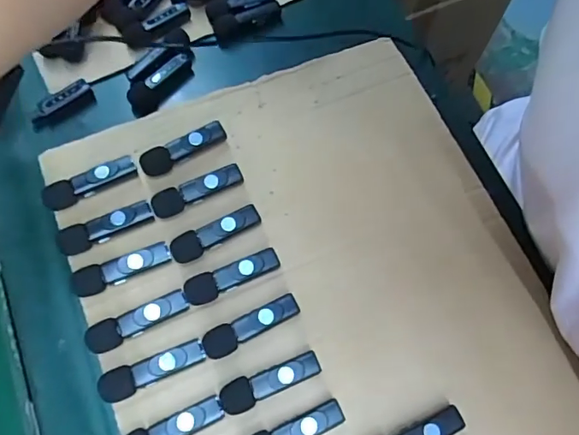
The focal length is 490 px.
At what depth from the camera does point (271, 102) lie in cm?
38.2

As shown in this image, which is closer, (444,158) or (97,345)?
(97,345)

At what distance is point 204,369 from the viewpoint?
12.37 inches

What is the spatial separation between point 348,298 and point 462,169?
0.132 meters

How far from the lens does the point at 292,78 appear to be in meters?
0.391

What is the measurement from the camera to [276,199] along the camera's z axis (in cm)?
35.5

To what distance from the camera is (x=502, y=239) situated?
35.5cm

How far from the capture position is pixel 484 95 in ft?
4.071

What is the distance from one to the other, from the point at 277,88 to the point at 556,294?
0.247 meters

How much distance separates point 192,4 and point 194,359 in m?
0.328

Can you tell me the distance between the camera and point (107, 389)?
0.968 ft

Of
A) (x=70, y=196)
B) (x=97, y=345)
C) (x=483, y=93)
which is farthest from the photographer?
(x=483, y=93)

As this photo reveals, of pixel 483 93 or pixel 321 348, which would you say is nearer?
pixel 321 348

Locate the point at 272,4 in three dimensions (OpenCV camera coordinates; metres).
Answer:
(-0.016, -0.198, 0.453)

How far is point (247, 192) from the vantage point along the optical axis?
0.355m

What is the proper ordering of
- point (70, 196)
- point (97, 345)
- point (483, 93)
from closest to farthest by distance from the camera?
1. point (97, 345)
2. point (70, 196)
3. point (483, 93)

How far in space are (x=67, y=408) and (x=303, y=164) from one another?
0.809 ft

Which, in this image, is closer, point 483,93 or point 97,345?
point 97,345

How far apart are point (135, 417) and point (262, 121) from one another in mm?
226

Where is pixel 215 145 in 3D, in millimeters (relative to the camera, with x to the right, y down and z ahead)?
(-55, -54, 365)

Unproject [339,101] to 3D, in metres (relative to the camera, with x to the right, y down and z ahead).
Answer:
(0.040, -0.092, 0.387)

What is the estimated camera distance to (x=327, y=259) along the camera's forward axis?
1.121 feet

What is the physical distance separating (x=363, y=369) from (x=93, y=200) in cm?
22.3
